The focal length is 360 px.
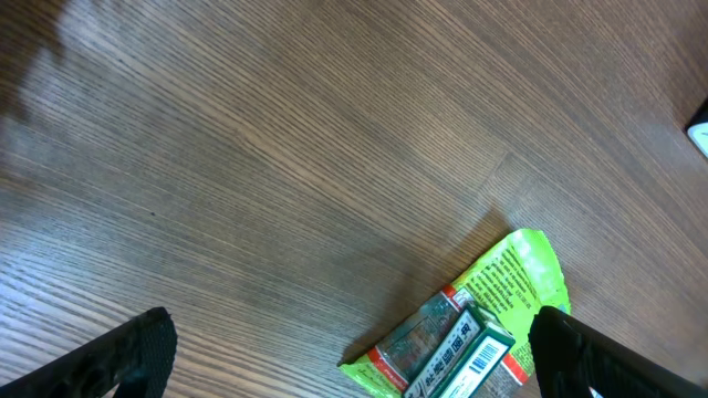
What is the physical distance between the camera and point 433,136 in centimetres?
24.2

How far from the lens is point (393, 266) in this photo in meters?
0.262

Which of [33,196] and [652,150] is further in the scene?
[652,150]

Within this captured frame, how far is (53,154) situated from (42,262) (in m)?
0.062

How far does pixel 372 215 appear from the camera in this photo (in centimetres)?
24.6

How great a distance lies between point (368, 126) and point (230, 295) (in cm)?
14.2

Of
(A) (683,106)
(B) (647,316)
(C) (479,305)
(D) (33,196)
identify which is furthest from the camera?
(B) (647,316)

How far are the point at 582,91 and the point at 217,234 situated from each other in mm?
278

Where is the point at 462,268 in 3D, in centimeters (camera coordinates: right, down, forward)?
(8.3, 5.3, 28.0)

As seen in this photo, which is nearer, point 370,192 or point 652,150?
point 370,192

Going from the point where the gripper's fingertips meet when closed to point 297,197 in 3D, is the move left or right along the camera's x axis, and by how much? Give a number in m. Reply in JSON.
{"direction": "left", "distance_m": 0.036}

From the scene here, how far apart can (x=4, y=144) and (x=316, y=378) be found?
0.783 feet

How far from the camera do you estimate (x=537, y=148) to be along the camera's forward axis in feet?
0.881

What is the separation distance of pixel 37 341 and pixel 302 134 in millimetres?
198

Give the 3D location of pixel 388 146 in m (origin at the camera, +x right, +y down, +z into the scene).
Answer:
(0.021, -0.035, 0.236)

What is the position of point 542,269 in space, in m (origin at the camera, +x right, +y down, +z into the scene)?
(0.148, 0.055, 0.284)

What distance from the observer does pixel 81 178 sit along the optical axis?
0.192 metres

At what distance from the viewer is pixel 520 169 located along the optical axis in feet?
0.885

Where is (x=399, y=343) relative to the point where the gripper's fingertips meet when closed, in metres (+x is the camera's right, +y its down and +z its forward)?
(0.034, 0.075, 0.176)

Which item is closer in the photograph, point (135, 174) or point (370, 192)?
point (135, 174)

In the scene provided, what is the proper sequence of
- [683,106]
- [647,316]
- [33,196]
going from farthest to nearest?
[647,316], [683,106], [33,196]

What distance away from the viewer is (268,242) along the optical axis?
0.758ft

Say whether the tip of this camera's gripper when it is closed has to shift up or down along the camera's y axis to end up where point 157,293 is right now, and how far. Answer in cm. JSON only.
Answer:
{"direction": "down", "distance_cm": 2.4}

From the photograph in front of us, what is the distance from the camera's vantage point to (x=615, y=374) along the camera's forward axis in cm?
6.6

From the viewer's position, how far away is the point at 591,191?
0.969ft

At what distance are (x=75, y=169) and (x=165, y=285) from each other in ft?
0.270

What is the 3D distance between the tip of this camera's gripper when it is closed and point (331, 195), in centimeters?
14.4
